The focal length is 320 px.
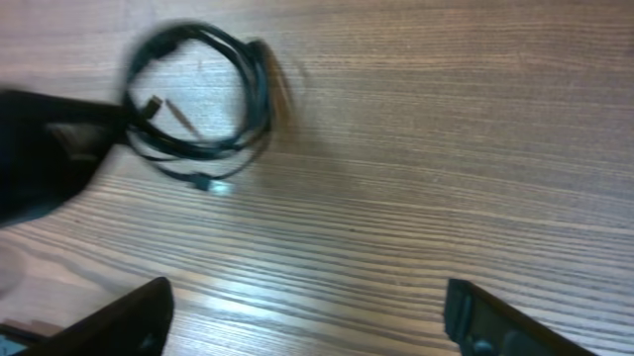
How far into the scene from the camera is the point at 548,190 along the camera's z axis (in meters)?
0.255

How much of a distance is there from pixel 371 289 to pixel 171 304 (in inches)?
9.45

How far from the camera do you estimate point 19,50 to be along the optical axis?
0.421 m

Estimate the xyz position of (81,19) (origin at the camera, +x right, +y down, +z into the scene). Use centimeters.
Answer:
(-28.3, -19.3, 38.7)

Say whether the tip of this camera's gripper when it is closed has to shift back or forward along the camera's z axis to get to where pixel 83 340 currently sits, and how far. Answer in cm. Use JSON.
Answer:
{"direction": "back", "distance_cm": 3.6}

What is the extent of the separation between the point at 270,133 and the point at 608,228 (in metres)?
0.293

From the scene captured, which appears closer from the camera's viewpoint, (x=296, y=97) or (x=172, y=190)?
(x=296, y=97)

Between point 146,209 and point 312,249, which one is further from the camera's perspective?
point 146,209

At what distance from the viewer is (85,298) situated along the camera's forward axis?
41.3 cm

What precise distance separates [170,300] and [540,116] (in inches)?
11.31

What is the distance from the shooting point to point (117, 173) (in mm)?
384

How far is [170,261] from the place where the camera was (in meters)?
0.368

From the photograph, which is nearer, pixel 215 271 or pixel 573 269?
pixel 573 269

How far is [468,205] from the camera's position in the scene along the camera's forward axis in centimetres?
27.3

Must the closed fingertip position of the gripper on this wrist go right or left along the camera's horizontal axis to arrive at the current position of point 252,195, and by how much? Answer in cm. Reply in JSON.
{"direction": "left", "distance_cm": 6.4}

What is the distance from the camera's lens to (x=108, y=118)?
22.5cm

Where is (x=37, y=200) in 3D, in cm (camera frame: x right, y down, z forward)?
(-15.3, 1.3, 17.6)

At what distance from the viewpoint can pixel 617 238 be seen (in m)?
0.244

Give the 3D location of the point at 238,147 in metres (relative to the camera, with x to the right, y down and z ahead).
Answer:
(-0.079, -0.031, 0.334)

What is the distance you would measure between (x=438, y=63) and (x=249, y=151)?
0.642ft

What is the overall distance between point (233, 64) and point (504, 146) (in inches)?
10.46

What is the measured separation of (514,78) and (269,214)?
0.248m

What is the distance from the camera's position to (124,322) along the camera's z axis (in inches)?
2.75

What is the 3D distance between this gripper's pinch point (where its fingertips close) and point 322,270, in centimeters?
22.8

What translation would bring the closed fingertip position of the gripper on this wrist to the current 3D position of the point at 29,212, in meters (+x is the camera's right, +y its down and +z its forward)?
(-0.161, -0.015, 0.086)

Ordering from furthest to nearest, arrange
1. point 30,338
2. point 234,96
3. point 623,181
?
point 30,338, point 234,96, point 623,181

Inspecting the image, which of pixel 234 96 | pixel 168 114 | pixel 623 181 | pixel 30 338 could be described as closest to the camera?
pixel 623 181
